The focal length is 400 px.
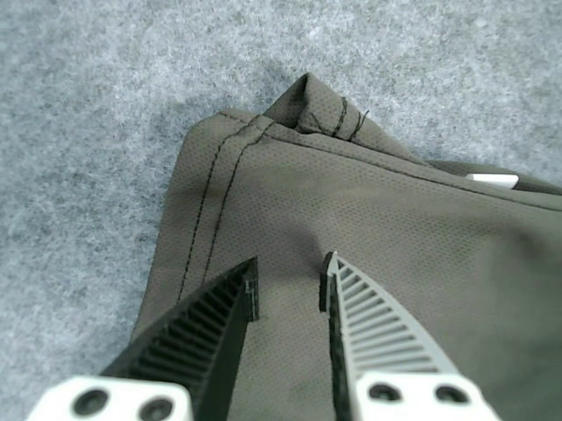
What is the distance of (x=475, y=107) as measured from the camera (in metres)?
0.148

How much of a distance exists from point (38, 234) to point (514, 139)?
17.2cm

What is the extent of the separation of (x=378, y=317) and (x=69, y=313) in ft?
0.333

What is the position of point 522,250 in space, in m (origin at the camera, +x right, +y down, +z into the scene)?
(0.093, 0.016, 0.150)

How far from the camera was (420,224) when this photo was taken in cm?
14.5

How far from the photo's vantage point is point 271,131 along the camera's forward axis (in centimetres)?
13.6

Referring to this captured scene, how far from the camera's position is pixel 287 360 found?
14.1 centimetres

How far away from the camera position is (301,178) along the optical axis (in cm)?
13.6

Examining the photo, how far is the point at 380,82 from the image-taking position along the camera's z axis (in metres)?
0.145

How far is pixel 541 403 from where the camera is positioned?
0.154 meters

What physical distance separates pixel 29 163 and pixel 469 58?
0.158m

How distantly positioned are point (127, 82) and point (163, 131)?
0.020 m

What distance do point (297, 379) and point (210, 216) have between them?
0.066 meters

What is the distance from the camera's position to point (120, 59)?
0.136 metres

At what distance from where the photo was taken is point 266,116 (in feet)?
0.458

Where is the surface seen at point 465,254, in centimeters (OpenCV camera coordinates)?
(7.0, 1.7, 14.7)

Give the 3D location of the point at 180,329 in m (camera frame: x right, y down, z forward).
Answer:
(-0.022, 0.029, 0.094)

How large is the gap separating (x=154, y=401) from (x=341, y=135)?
0.103 m
